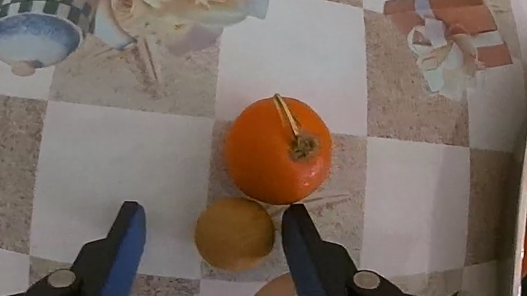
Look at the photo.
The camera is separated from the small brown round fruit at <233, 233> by 11 centimetres.
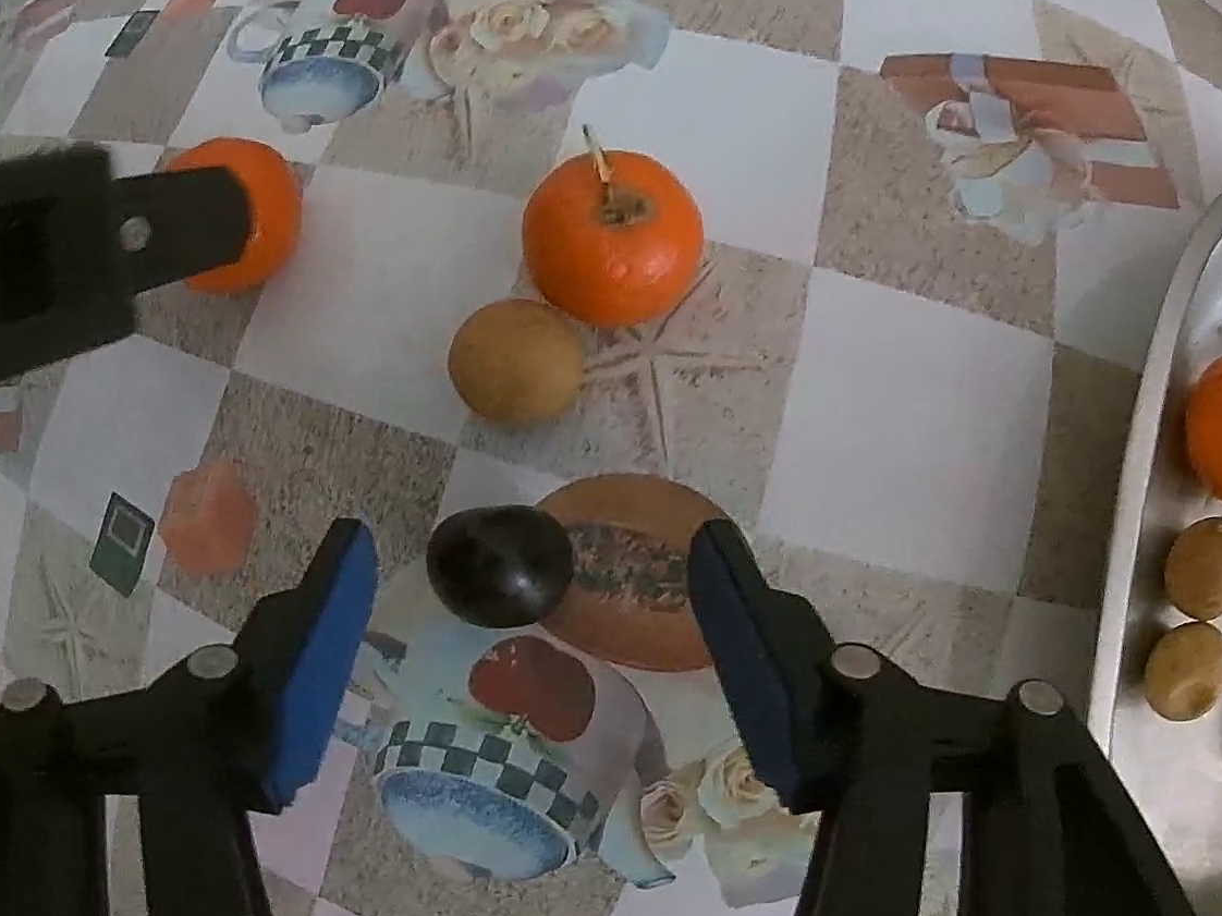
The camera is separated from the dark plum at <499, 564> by 12 centimetres.
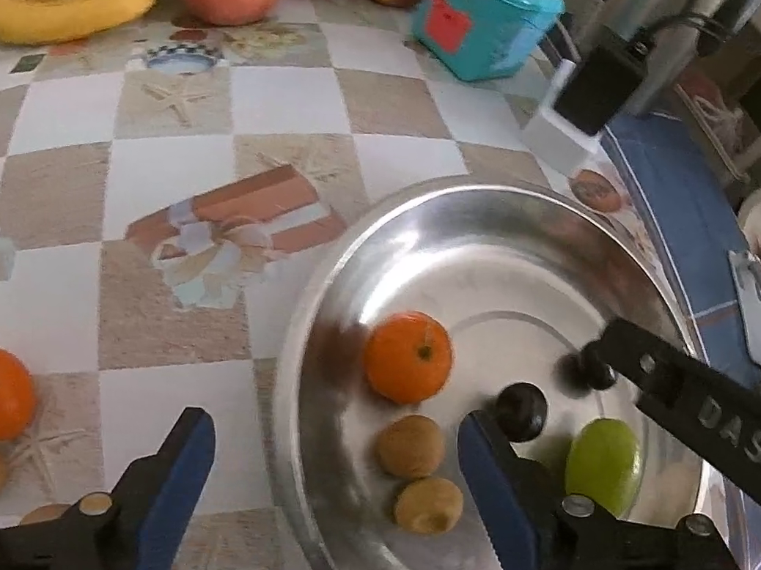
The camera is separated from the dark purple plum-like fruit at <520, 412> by 17 centimetres.
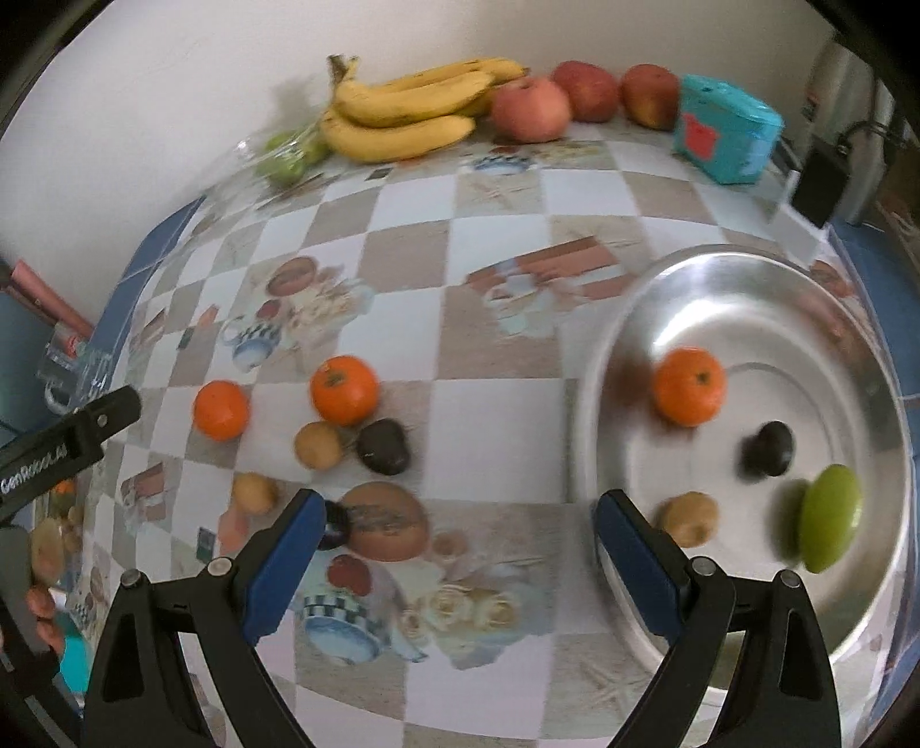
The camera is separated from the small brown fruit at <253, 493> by 16 centimetres.
